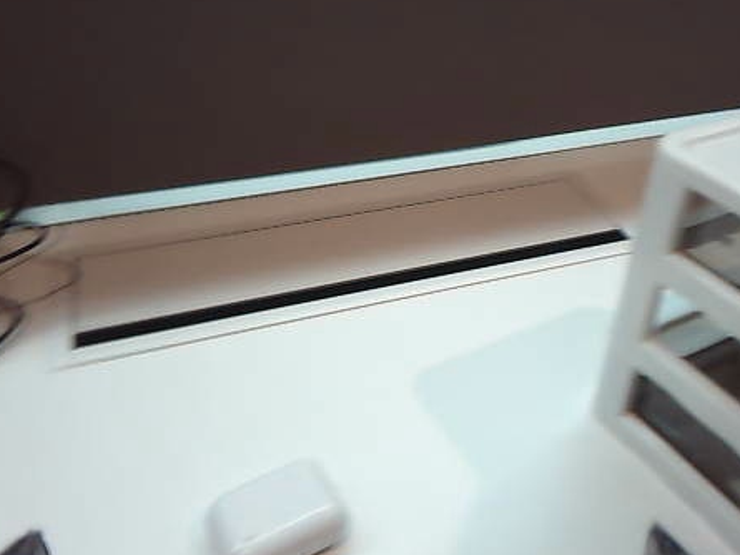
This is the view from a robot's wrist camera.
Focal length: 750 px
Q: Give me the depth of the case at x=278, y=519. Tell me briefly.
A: Approximately 327 mm.
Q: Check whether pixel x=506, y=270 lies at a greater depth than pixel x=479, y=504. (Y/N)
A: Y.
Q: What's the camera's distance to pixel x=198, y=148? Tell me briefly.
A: 533 mm.
